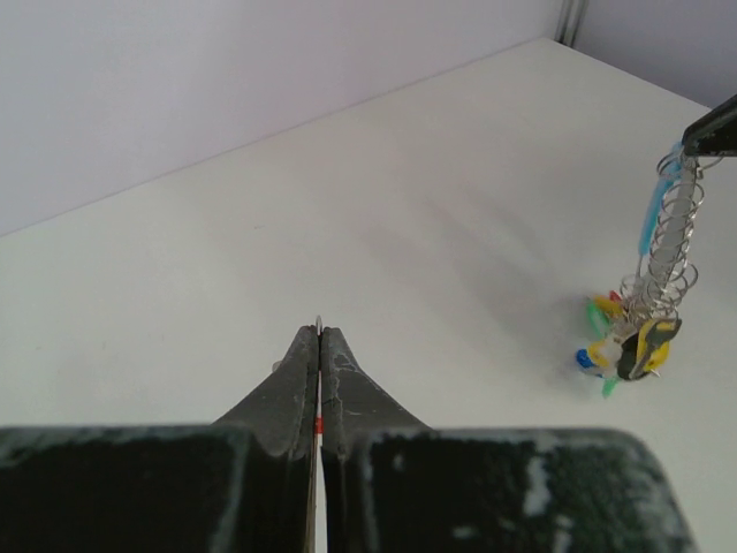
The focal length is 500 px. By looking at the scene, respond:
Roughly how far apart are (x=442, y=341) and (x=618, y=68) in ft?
2.051

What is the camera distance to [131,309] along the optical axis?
20.25 inches

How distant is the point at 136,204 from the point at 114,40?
19.7 centimetres

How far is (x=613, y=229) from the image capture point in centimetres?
58.4

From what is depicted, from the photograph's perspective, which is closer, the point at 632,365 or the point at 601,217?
the point at 632,365

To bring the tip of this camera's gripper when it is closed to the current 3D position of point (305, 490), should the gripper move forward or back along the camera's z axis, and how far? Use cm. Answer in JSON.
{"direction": "back", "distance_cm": 9.8}

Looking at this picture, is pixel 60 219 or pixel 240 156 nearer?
pixel 60 219

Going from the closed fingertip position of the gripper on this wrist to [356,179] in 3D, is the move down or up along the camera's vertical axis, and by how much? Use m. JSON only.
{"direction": "up", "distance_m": 0.146}

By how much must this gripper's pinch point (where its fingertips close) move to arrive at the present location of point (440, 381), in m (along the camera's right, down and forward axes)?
(0.079, 0.077, 0.307)

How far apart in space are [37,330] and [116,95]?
28.7 centimetres

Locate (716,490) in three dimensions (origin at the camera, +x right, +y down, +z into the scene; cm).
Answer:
(26.2, 16.1, 39.3)

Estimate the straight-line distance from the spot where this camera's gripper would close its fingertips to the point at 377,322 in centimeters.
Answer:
35.5

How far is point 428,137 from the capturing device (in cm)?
71.4

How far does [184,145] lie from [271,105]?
13.4 centimetres

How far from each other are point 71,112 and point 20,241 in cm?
17.7

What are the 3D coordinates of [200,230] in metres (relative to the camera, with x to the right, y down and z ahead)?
(-0.206, -0.056, 0.595)

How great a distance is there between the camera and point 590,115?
742mm

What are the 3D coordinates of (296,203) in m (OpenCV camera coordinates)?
(-0.092, -0.092, 0.625)

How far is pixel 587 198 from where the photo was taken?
62.1 cm

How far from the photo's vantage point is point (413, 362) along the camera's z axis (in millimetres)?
471

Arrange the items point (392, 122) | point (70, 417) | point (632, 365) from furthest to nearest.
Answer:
point (392, 122)
point (70, 417)
point (632, 365)

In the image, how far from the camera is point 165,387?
1.487ft

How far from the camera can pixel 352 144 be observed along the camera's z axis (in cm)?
70.7

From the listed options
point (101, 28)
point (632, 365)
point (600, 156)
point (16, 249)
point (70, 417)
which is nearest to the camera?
point (632, 365)

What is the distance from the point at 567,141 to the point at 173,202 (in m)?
0.538

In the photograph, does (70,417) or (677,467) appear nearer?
(677,467)

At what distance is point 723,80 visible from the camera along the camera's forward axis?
0.767m
